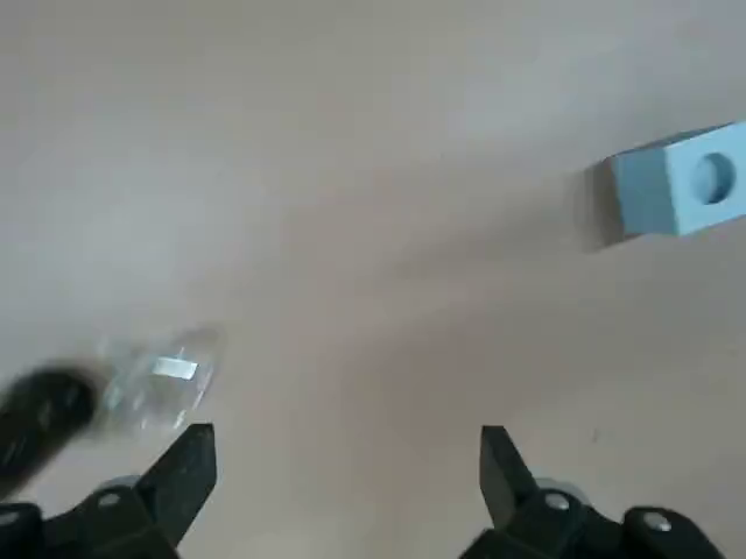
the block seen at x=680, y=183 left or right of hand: right
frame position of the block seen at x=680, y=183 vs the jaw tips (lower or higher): higher
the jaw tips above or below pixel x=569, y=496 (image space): above
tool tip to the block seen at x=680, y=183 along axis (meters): 0.300
